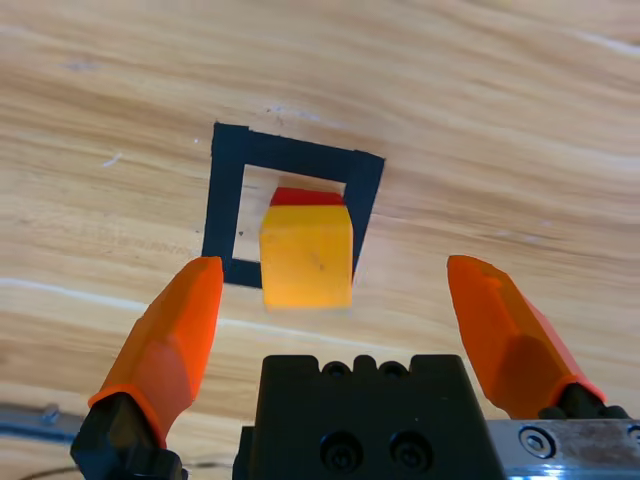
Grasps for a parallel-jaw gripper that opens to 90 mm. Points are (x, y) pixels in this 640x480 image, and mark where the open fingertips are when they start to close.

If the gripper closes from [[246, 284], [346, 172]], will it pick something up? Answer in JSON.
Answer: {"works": true}

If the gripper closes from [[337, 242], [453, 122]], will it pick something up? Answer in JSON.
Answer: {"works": false, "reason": "finger_hits_object"}

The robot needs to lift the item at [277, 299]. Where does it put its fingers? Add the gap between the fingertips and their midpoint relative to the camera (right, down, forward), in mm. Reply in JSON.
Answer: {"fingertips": [[247, 244], [368, 242]], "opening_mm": 62, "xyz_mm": [-6, -2, 202]}

